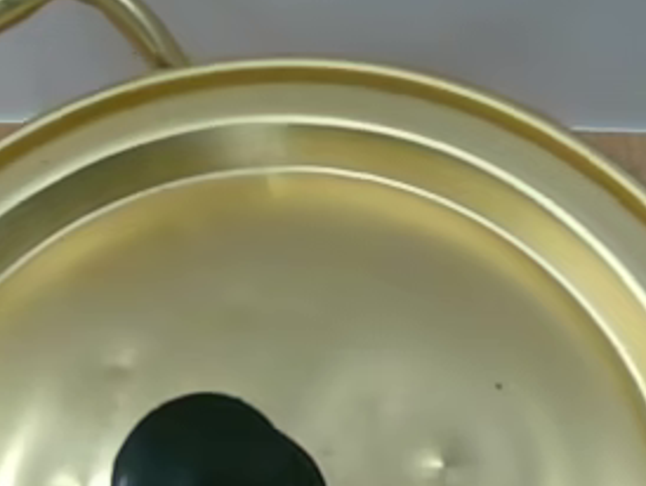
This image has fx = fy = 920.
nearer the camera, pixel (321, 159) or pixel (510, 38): pixel (321, 159)
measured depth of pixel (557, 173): 15.2 cm
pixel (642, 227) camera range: 14.7 cm
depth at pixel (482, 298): 14.9 cm
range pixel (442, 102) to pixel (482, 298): 3.6 cm
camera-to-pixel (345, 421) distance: 14.2 cm
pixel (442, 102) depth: 16.2 cm
